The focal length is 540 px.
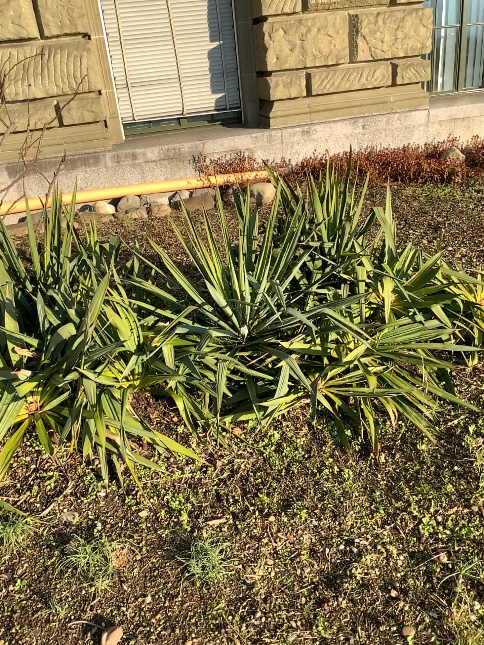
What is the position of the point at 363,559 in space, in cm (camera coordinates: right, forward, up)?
(37, 163, -74)

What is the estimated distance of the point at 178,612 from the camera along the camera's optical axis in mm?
1494

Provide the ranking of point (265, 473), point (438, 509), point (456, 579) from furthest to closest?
point (265, 473)
point (438, 509)
point (456, 579)

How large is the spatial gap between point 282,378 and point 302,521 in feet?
1.81

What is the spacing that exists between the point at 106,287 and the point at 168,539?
95 centimetres

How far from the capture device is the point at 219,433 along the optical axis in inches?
83.9

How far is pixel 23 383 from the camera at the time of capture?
2002 millimetres

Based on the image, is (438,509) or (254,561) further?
(438,509)

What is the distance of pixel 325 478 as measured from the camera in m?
1.93

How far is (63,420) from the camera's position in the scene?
2045 millimetres

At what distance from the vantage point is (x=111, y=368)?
79.7 inches

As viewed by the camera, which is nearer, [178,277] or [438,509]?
[438,509]

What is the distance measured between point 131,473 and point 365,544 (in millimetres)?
844

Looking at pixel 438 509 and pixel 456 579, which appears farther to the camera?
pixel 438 509

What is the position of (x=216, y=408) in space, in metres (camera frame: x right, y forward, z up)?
(-0.10, 2.19, -0.38)

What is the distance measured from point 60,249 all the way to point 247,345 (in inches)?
34.8

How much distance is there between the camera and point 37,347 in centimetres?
207

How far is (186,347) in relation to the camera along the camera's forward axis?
7.12 ft

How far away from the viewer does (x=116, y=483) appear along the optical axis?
1906mm

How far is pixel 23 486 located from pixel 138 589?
61 cm

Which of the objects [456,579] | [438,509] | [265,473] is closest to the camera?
[456,579]

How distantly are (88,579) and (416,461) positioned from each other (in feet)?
3.91

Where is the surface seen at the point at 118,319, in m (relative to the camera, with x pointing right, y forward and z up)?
(-0.47, 2.04, -0.02)
